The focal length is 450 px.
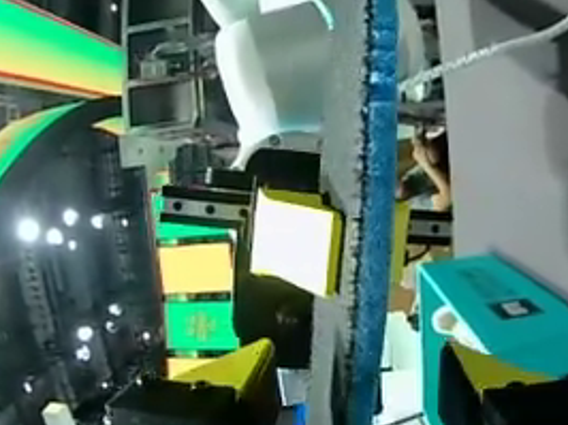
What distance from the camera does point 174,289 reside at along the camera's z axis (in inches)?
268.00

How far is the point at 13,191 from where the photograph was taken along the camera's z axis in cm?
455.8

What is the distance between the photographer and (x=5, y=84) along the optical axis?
4273 millimetres

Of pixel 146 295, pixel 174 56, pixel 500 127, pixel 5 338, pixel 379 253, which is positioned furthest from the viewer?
pixel 146 295

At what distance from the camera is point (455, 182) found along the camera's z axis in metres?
0.94

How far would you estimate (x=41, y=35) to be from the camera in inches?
159.27

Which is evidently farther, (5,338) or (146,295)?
(146,295)

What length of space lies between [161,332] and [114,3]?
190.98 inches

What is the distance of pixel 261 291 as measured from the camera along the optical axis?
21.7 cm

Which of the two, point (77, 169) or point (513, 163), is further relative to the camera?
point (77, 169)

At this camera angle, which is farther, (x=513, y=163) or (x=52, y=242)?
(x=52, y=242)

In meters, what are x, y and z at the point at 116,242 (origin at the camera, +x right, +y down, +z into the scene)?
(-2.420, 0.444, 6.174)

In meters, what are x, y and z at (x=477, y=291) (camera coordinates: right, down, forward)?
(0.261, 0.112, 0.574)

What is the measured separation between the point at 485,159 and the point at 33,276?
533.9cm

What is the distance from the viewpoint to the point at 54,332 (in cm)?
498.3

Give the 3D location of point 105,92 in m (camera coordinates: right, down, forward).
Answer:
(-2.307, -1.435, 5.276)

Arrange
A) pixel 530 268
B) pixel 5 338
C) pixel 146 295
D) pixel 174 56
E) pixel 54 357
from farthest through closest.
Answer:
pixel 146 295, pixel 54 357, pixel 5 338, pixel 174 56, pixel 530 268

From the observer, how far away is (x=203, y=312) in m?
6.81

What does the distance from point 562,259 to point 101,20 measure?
597.5 centimetres

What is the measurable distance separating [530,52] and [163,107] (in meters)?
2.21

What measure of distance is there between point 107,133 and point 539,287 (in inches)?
246.90

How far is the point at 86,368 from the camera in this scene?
17.722 ft

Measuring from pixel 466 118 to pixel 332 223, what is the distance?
2.665 feet
